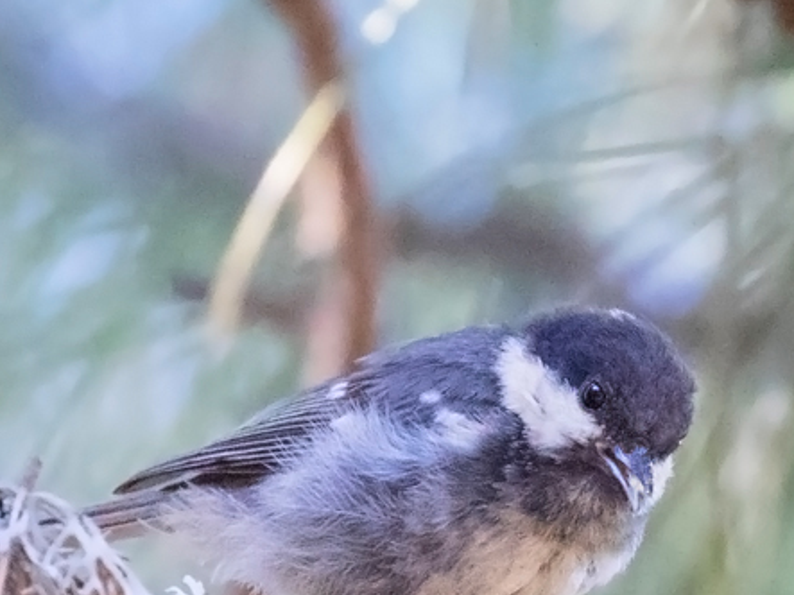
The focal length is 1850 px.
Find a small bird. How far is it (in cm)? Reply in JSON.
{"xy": [441, 490], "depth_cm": 26.1}
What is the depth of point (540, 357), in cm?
27.2
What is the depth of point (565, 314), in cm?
26.9
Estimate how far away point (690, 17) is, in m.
0.252
